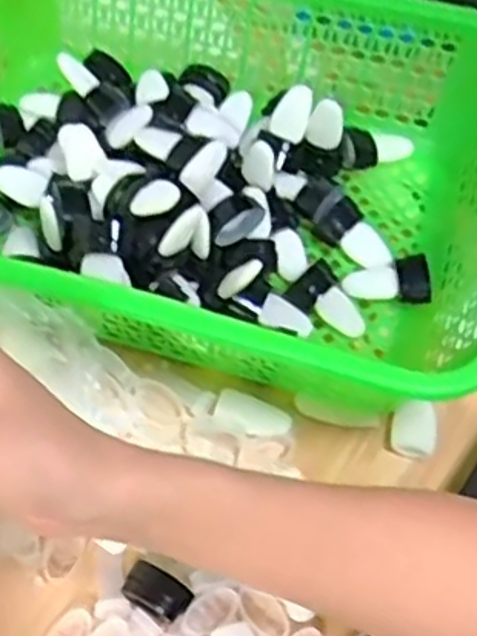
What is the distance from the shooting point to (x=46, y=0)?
1.987 feet

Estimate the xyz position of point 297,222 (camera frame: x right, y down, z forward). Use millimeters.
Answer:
(35, -57, 556)

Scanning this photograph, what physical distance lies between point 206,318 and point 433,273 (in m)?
0.182

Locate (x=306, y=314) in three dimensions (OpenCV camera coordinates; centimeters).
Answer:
(4.0, -0.1, 52.4)

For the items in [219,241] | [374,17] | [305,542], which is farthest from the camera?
[374,17]

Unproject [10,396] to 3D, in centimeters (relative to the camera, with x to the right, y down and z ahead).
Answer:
(-8.2, 2.8, 30.4)

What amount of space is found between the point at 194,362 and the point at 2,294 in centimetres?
11.8

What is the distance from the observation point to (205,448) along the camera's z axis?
0.473 m

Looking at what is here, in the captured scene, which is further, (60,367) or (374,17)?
(374,17)

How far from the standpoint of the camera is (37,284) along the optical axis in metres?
0.432

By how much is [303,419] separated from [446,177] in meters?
0.206

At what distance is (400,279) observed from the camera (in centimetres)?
53.4

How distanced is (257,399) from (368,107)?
0.771ft

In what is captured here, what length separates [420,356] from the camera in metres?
0.519

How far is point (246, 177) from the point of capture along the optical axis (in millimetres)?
558

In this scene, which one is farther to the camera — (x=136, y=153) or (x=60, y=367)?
(x=136, y=153)

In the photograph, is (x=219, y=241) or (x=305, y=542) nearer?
(x=305, y=542)

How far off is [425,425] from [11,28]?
378 mm

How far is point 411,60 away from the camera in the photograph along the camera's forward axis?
59.1 cm

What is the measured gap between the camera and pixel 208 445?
18.64 inches

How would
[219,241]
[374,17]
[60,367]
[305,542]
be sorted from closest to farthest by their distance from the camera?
[305,542]
[60,367]
[219,241]
[374,17]

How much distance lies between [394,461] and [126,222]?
20.0 centimetres

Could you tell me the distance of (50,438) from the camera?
302 millimetres
